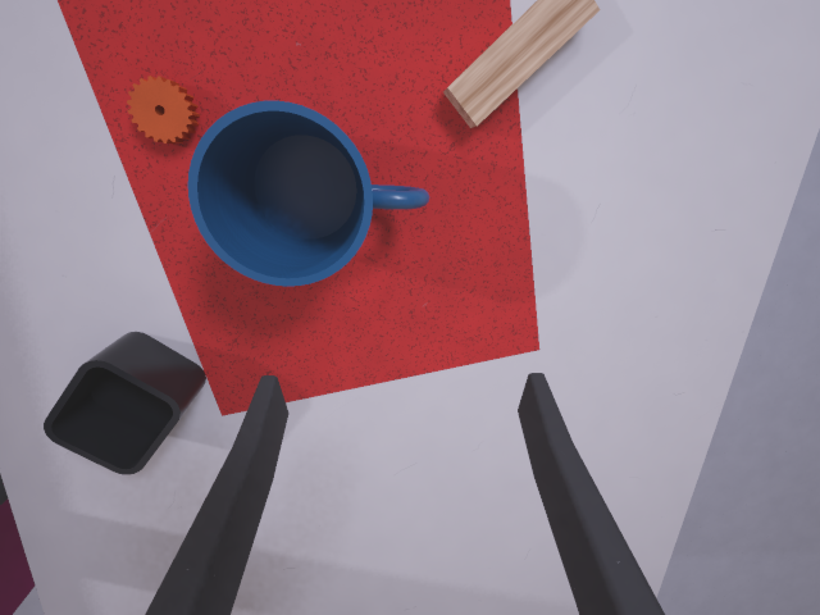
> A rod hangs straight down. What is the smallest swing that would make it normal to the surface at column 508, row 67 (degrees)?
0 degrees
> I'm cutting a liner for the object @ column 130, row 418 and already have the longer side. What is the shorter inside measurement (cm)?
5.9 centimetres
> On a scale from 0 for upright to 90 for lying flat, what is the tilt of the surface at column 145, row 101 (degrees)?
90 degrees
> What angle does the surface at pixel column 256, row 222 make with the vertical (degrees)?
8 degrees
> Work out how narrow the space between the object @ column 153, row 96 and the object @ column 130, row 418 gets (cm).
13.8 centimetres
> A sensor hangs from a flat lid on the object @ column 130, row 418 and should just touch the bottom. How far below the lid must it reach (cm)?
4.3 centimetres
